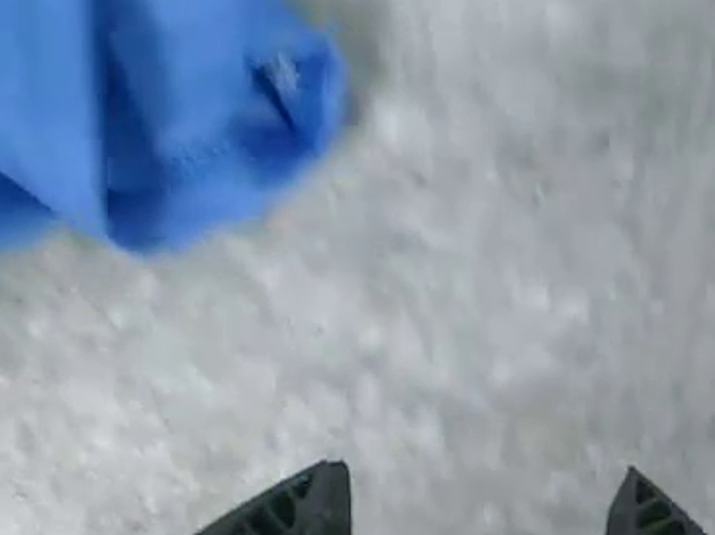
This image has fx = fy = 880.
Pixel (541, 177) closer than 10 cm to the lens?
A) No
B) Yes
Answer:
A) No
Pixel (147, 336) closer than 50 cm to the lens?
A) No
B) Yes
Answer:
B) Yes
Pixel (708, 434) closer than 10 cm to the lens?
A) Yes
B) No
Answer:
B) No
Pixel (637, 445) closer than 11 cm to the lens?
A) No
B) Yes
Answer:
A) No
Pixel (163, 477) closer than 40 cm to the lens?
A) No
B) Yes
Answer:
B) Yes
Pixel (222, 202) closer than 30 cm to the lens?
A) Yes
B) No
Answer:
A) Yes
